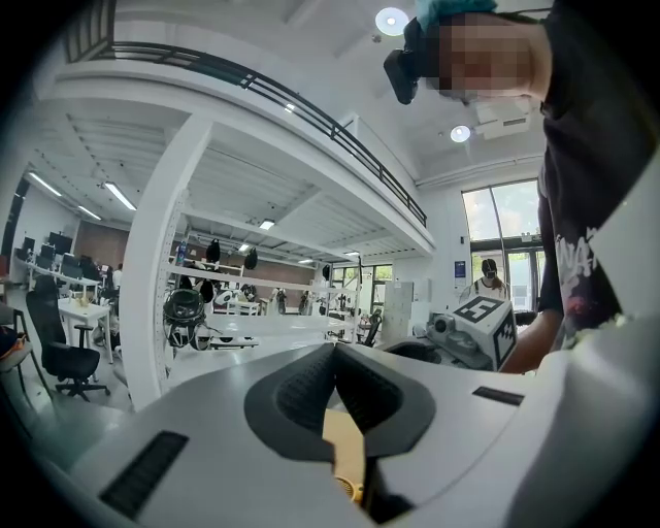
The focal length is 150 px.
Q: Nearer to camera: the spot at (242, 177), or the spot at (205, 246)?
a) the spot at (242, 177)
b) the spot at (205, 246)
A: a
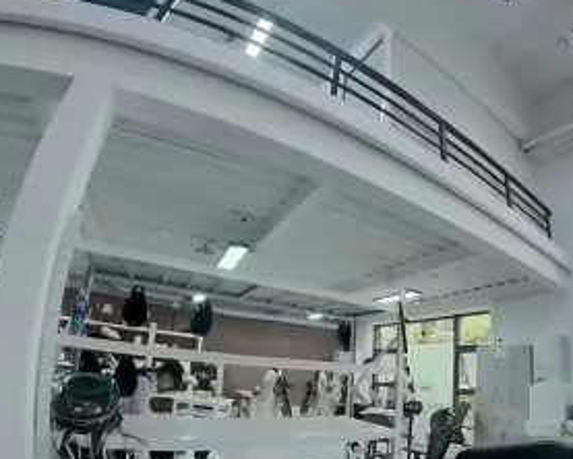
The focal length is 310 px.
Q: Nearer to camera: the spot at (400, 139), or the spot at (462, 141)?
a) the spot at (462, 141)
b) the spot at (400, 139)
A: b
